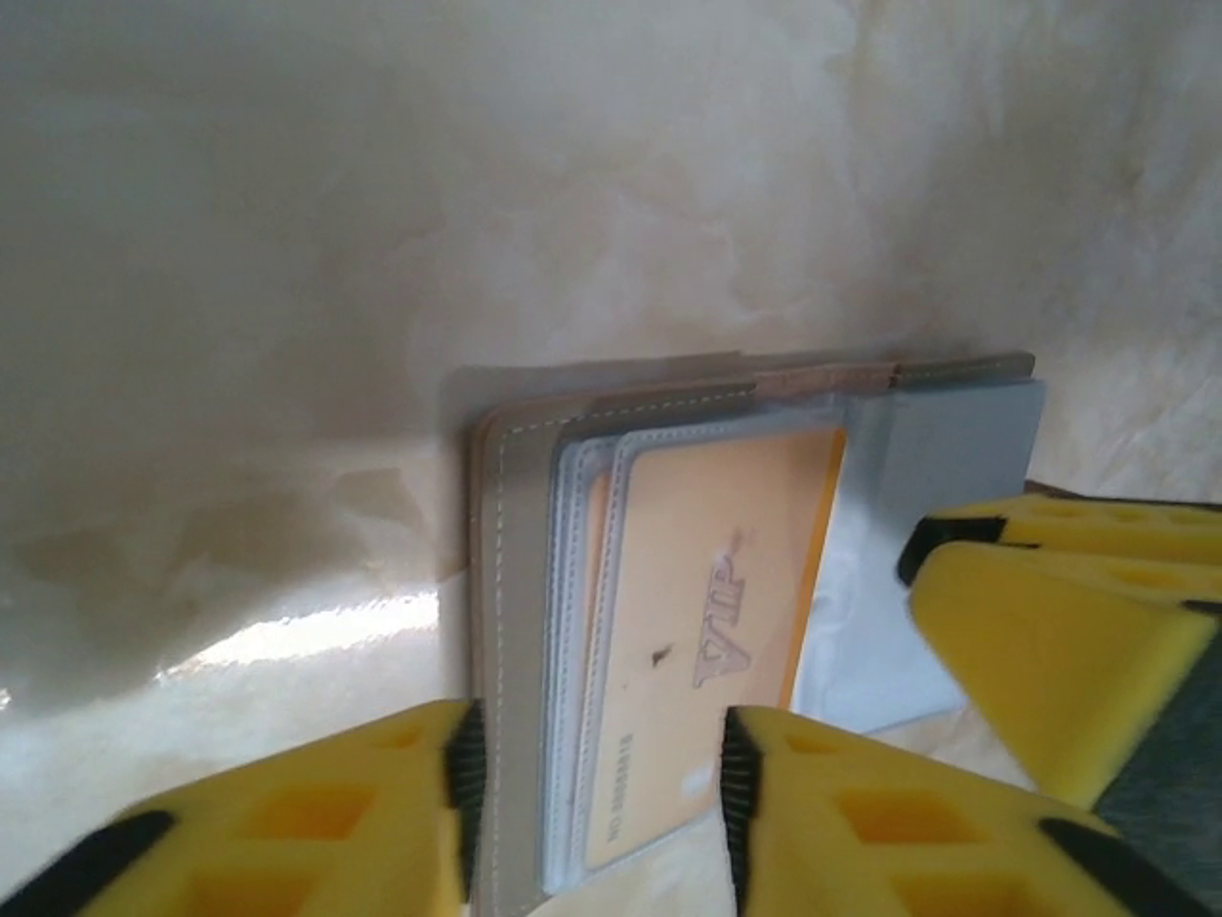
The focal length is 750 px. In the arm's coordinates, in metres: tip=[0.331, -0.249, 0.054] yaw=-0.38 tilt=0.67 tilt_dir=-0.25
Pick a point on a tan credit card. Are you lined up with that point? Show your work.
Tan credit card: at (722, 526)
Spot straight below the gripper: (459, 609)
Error right in the image: about 0.050 m
Error up in the image: about 0.005 m
Image right, in the arm's axes = (cos(yaw), sin(yaw)) = (cos(-0.38), sin(-0.38)) = (0.929, -0.371)
Image up, in the arm's axes = (-sin(yaw), cos(yaw)) = (0.371, 0.929)
Move = error right * image right + error up * image up = 0.050 * (0.929, -0.371) + 0.005 * (0.371, 0.929) = (0.048, -0.014) m
Target = tip + move = (0.331, -0.249) + (0.048, -0.014) = (0.379, -0.263) m
Distance to move = sqrt(0.048^2 + (-0.014)^2) = 0.050 m
Lined up (within 0.02 m)? 0.050 >= 0.02, so no
